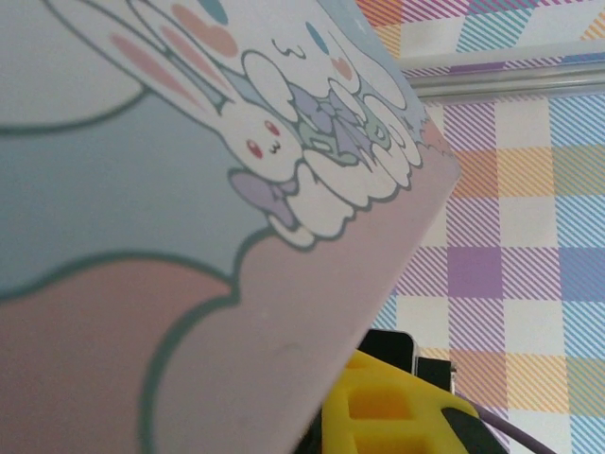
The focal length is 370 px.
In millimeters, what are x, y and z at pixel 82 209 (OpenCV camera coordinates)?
(-25, -2, 43)

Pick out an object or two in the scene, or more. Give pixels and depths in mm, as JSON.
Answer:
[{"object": "box", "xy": [189, 189], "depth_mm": 51}]

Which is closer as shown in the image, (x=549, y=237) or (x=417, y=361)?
(x=417, y=361)

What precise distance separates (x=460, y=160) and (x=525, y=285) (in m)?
0.245

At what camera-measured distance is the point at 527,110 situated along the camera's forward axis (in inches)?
26.40

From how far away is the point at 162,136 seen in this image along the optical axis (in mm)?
52

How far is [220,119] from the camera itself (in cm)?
6.0

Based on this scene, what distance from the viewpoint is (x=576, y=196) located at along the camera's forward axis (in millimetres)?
631

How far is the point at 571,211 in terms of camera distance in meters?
0.629

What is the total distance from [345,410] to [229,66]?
2.50 inches

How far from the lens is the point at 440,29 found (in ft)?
1.810

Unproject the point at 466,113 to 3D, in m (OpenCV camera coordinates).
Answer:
(0.319, -0.217, 0.694)

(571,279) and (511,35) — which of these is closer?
(511,35)

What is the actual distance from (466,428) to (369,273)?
2.9 cm

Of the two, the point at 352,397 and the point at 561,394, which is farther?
the point at 561,394

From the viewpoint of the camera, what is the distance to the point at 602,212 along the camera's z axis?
618 mm

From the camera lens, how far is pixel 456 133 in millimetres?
693

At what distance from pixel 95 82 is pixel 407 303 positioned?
67.3 cm
